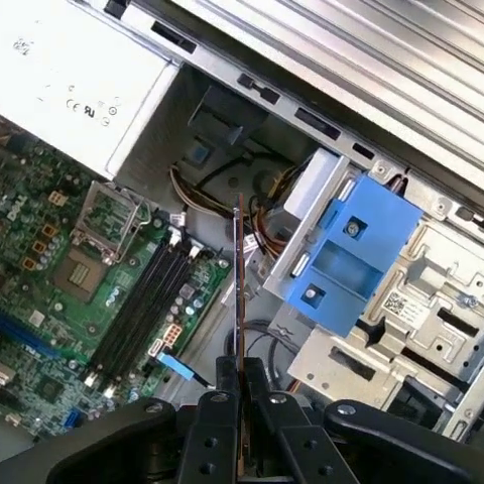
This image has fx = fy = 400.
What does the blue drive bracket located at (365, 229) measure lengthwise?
That's around 8.2cm.

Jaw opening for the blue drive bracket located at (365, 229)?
4.2cm wide.

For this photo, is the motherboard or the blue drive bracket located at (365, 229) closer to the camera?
The blue drive bracket, by the look of it.

